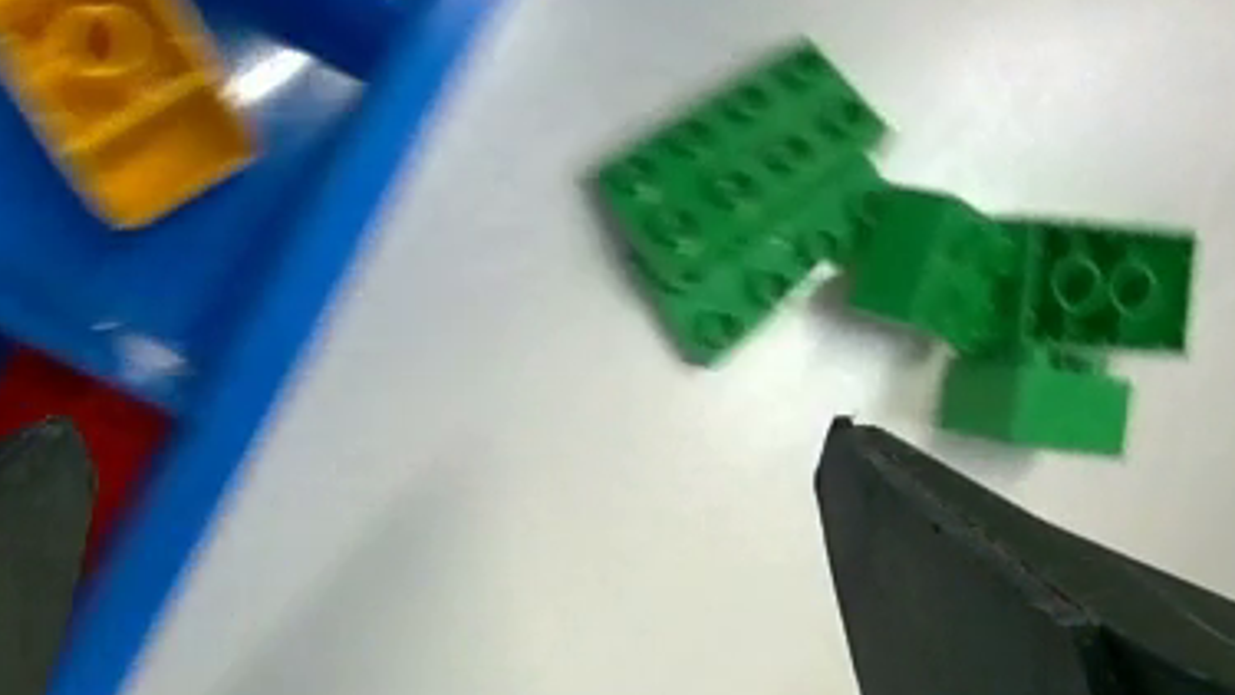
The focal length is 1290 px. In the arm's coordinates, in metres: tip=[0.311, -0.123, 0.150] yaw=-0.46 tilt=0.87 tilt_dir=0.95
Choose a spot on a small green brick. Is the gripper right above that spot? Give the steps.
Small green brick: at (936, 265)
Going straight down, the gripper lands at: (355, 370)
Offset right in the picture ≈ 0.131 m
Offset up in the picture ≈ 0.022 m
Picture right, in the arm's axes = (cos(yaw), sin(yaw)) = (cos(-0.46), sin(-0.46)) = (0.896, -0.444)
Picture up, in the arm's axes = (-sin(yaw), cos(yaw)) = (0.444, 0.896)
Move = offset right · picture right + offset up · picture up = 0.131 · (0.896, -0.444) + 0.022 · (0.444, 0.896) = (0.127, -0.038) m
Goal = tip + move = (0.311, -0.123) + (0.127, -0.038) = (0.438, -0.161) m
Length of the move = √(0.127² + (-0.038)²) = 0.133 m
Lined up (within 0.02 m)? 0.133 ≥ 0.02, so no
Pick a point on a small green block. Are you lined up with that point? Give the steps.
Small green block: at (1039, 396)
Going straight down, the gripper lands at: (355, 370)
Offset right in the picture ≈ 0.157 m
Offset up in the picture ≈ -0.009 m
Picture right, in the arm's axes = (cos(yaw), sin(yaw)) = (cos(-0.46), sin(-0.46)) = (0.896, -0.444)
Picture up, in the arm's axes = (-sin(yaw), cos(yaw)) = (0.444, 0.896)
Move = offset right · picture right + offset up · picture up = 0.157 · (0.896, -0.444) + (-0.009) · (0.444, 0.896) = (0.137, -0.078) m
Goal = tip + move = (0.311, -0.123) + (0.137, -0.078) = (0.448, -0.201) m
Length of the move = √(0.137² + (-0.078)²) = 0.158 m
Lined up (within 0.02 m)? 0.158 ≥ 0.02, so no
